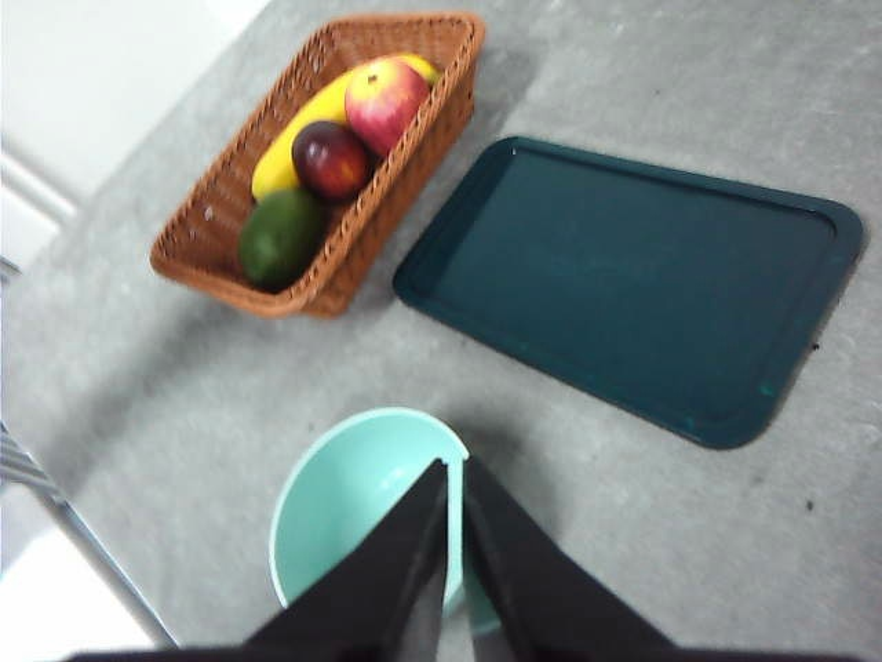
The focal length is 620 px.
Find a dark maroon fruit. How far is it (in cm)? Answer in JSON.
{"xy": [331, 159], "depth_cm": 47.9}
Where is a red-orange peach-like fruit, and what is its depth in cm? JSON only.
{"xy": [385, 104], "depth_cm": 46.7}
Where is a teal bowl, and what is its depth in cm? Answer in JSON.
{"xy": [350, 510], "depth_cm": 36.4}
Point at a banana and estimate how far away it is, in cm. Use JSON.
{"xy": [277, 163], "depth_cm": 51.4}
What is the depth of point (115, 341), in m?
0.57
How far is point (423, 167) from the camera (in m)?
0.49
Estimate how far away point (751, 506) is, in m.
0.30
